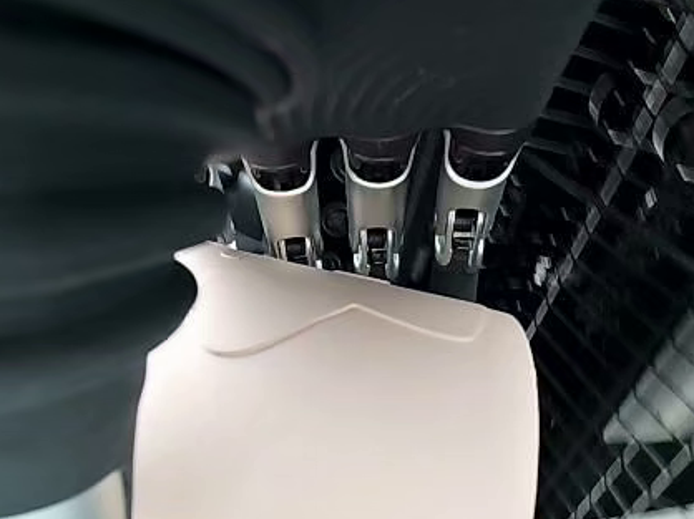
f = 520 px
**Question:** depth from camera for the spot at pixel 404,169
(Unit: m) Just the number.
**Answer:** 0.134

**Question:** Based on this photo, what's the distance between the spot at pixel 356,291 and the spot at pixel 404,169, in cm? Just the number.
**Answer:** 3.3

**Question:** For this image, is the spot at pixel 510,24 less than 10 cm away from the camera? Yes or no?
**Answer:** Yes.

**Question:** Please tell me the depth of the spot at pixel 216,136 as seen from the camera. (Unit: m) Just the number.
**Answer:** 0.065

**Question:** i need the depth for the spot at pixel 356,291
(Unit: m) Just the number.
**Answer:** 0.126

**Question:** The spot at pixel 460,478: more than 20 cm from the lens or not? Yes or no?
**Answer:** No.

